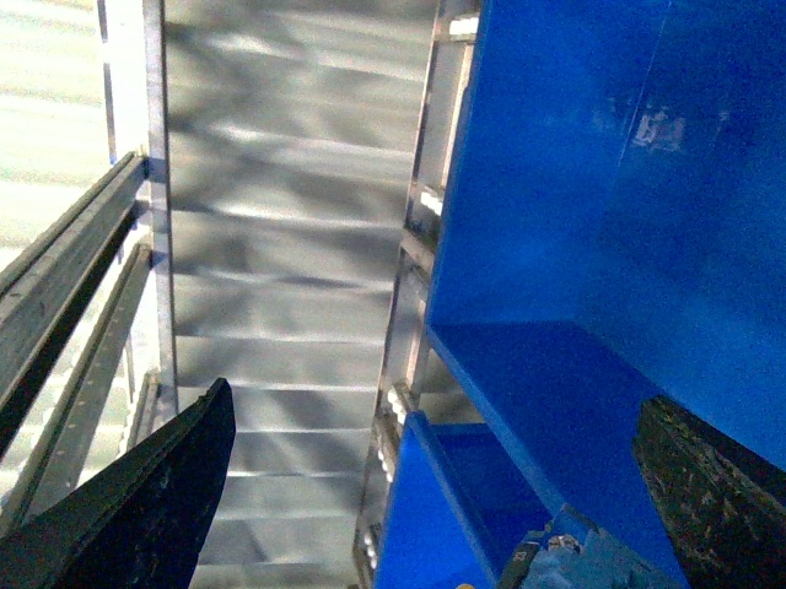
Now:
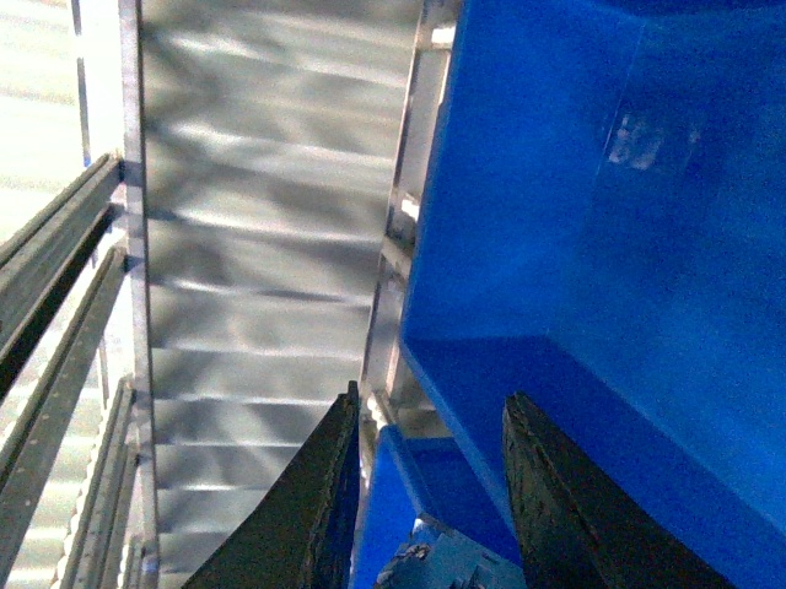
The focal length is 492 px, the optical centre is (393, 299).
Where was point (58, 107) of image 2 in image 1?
[84, 108]
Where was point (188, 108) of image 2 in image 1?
[212, 105]
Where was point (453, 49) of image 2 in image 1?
[476, 42]
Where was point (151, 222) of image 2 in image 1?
[175, 217]
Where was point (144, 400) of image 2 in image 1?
[168, 394]
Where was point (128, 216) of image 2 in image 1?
[152, 212]
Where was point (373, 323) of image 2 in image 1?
[394, 313]
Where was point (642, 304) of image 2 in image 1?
[668, 287]
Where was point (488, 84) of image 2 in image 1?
[511, 69]
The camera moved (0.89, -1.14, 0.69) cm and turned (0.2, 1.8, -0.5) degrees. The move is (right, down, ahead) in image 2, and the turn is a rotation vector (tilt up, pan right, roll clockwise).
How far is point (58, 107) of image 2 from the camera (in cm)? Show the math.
In image 1: (84, 108)
Lens distortion: small
Corrected for the turn = (84, 108) rotated by (-0.2, -1.8, 0.5) degrees = (64, 103)
Parallax in x = 64 - 58 = 6 px, too small to triangulate
Depth ~ 86.6 cm
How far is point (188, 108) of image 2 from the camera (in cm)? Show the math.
In image 1: (212, 105)
Lens distortion: small
Corrected for the turn = (212, 105) rotated by (-0.2, -1.8, 0.5) degrees = (196, 103)
Parallax in x = 196 - 188 = 8 px, too small to triangulate
Depth ~ 91.8 cm
